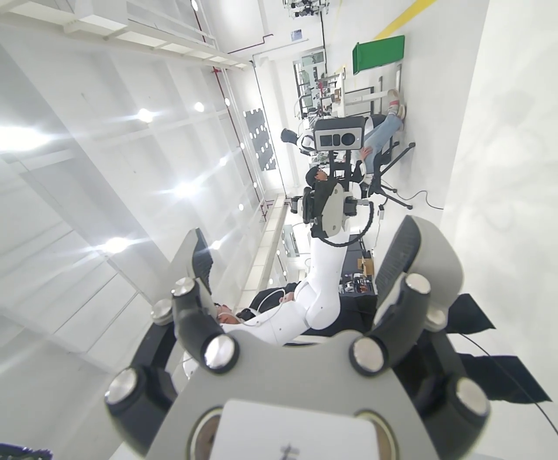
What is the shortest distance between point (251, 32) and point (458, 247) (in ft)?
24.079

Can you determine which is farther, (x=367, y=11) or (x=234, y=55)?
(x=234, y=55)

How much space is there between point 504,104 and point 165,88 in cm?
595.9

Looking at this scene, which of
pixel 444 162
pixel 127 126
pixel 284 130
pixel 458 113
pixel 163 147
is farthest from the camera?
pixel 163 147

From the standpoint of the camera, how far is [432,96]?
1.598 m

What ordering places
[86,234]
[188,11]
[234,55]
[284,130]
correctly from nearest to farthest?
[284,130], [86,234], [188,11], [234,55]

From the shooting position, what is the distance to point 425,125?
67.78 inches

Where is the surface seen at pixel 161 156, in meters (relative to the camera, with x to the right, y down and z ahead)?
(-2.910, -1.271, 4.203)

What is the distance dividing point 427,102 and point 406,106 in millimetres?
424

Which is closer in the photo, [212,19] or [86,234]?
[86,234]

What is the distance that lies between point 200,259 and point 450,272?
4.36 inches

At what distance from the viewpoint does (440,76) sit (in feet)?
4.789

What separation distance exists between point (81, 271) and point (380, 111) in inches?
194.73

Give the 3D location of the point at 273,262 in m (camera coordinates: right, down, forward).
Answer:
(-0.719, 1.516, 6.304)

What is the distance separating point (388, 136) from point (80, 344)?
5002mm

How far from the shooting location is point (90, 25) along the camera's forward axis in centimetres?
307.2

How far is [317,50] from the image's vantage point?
17.417 ft

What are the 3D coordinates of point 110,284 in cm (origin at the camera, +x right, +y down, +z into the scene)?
(-309.0, 115.3, 324.6)

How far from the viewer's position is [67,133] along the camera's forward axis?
2.961 m

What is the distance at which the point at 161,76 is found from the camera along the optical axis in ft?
14.384

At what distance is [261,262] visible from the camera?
239.25 inches

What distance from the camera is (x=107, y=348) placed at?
10.142 ft

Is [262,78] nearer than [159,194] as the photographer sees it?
No
